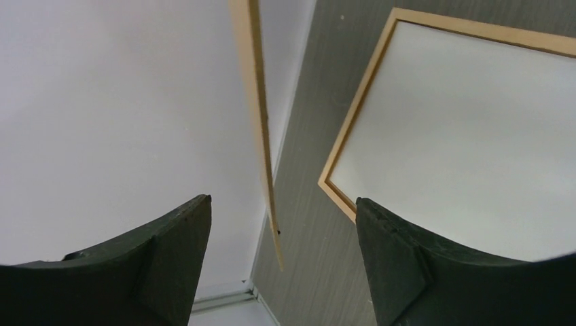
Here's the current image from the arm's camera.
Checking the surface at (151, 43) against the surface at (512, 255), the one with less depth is the surface at (512, 255).
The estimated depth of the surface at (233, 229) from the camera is 78.6 cm.
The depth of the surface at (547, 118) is 30.7 cm.
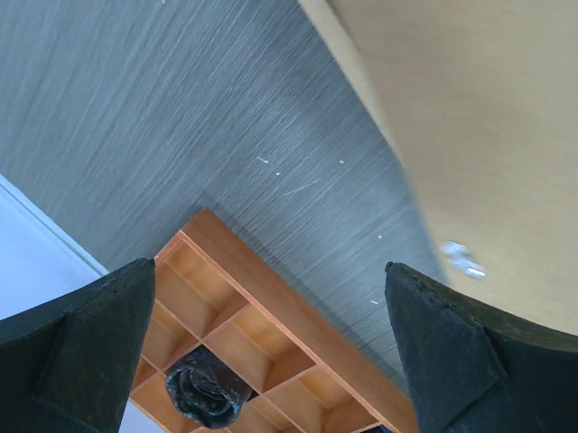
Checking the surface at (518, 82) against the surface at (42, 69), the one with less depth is the surface at (518, 82).
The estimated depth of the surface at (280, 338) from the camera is 41.2 cm.
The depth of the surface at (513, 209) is 29.6 cm.
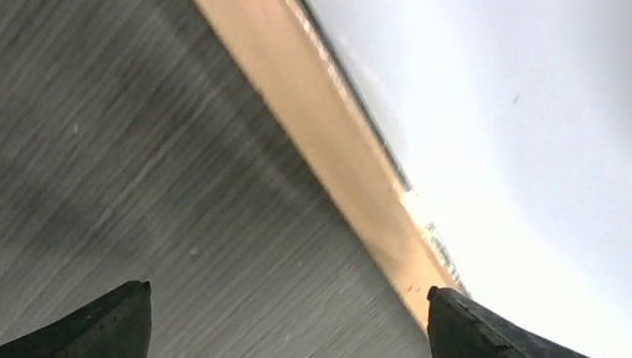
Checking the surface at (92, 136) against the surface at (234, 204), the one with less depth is the surface at (92, 136).
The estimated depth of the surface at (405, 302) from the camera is 17.9 cm.
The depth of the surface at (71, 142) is 12.9 cm.
